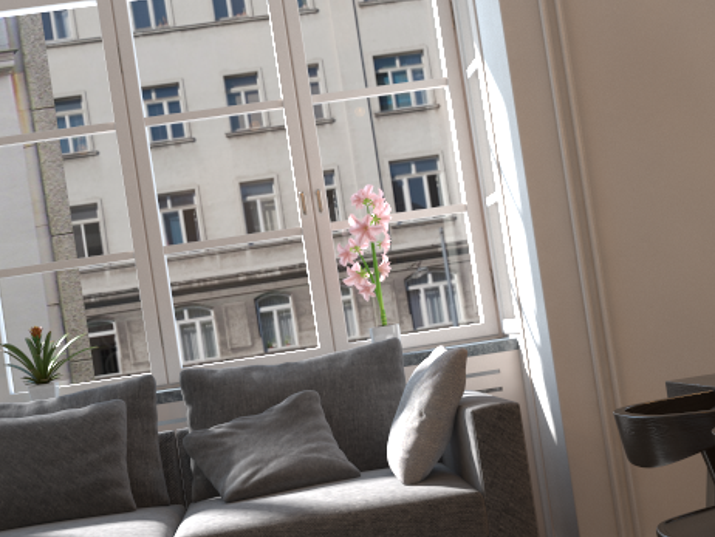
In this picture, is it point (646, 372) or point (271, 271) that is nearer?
point (646, 372)

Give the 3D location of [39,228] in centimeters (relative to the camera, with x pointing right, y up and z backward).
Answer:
(-1388, 174, -6024)

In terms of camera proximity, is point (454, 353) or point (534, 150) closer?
point (454, 353)

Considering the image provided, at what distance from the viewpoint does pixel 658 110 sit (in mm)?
4780

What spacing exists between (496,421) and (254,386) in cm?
115

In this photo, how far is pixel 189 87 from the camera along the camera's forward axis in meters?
60.7

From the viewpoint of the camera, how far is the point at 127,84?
562 cm

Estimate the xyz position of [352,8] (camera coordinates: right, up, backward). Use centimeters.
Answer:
(-22, 1123, -5958)

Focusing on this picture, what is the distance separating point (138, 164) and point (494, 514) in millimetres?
2302

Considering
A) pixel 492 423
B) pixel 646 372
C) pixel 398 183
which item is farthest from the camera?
pixel 398 183

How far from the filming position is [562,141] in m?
4.72

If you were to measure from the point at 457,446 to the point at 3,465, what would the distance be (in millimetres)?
1556

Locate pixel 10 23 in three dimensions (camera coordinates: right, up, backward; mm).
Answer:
(-15165, 10666, -60537)

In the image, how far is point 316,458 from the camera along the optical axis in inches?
180

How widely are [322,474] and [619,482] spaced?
1.04 meters

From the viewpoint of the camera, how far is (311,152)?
565 cm

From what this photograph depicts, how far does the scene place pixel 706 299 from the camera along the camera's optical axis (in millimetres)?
4755

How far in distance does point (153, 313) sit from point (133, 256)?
25cm

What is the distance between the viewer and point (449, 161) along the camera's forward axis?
58.6 m

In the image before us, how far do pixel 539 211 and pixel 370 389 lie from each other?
89 cm

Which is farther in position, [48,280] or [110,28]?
[48,280]

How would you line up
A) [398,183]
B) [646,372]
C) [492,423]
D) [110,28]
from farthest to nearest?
[398,183] → [110,28] → [646,372] → [492,423]

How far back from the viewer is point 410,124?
58977mm
